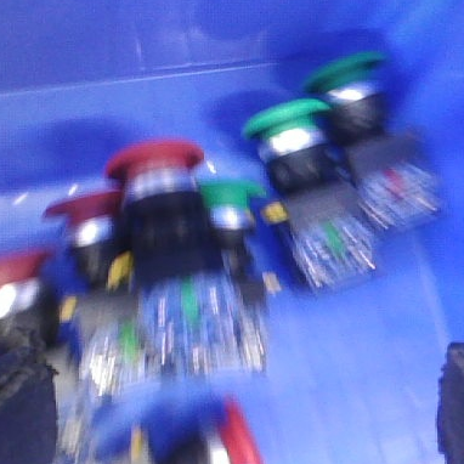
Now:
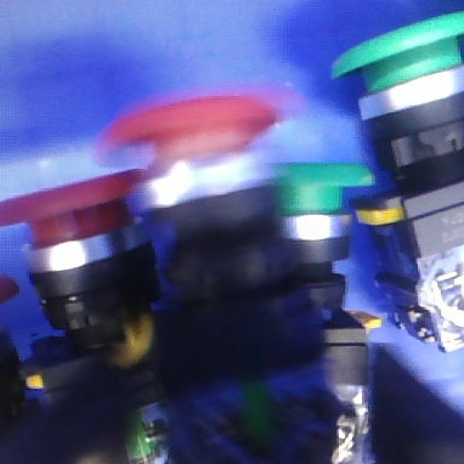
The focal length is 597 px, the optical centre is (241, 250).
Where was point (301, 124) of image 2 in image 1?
[228, 165]
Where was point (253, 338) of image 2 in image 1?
[196, 264]
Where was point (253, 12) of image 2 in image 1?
[197, 102]
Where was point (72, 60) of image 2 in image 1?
[89, 130]
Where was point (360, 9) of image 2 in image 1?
[261, 100]
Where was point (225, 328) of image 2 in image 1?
[181, 259]
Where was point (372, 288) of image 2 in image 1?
[276, 267]
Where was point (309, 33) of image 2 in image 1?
[231, 114]
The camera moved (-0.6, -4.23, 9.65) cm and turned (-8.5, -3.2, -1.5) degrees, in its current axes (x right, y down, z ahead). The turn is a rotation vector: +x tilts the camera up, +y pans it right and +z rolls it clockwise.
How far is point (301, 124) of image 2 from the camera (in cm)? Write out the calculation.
Match in image 1: (228, 165)
Lens distortion: small
Without the rotation = (228, 165) rotated by (8.5, 3.2, 1.5) degrees = (265, 72)
Disparity in y = 72 - 124 = -52 px
Pixels from centre = 72 - 250 = -178 px
Depth = (focal length × move down - pixels from centre × move ahead) / disparity = (597 × (-4.23) - (-178) × 9.65) / (-52) = (-2525.31 - (-1717.7)) / (-52) = -807.61 / (-52) = 15.5 cm
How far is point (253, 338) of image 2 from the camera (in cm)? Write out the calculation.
Match in image 1: (196, 264)
Lens distortion: small
Without the rotation = (196, 264) rotated by (8.5, 3.2, 1.5) degrees = (230, 174)
Disparity in y = 174 - 338 = -164 px
Pixels from centre = 174 - 250 = -76 px
Depth = (focal length × move down - pixels from centre × move ahead) / disparity = (597 × (-4.23) - (-76) × 9.65) / (-164) = (-2525.31 - (-733.4)) / (-164) = -1791.91 / (-164) = 10.9 cm
